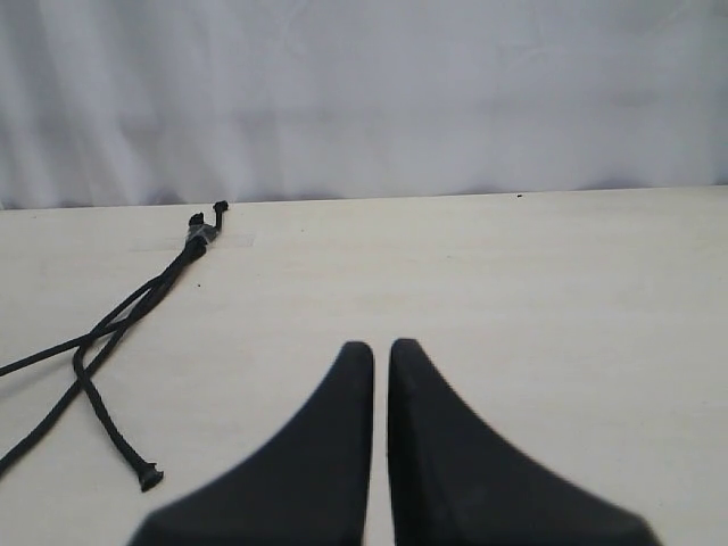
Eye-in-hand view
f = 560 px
The point at column 23, row 77 has a depth from the camera of 27.8 inches.
Checking the point at column 93, row 362 against the point at column 101, row 44, the one with less depth is the point at column 93, row 362.
Comparing the point at column 56, row 513 and the point at column 172, row 85, the smaller distance from the camera belongs to the point at column 56, row 513.
The estimated depth of the point at column 84, row 248 from the camera is 26.3 inches.
distance from the point at column 172, row 85 to the point at column 412, row 472 is roughly 27.9 inches
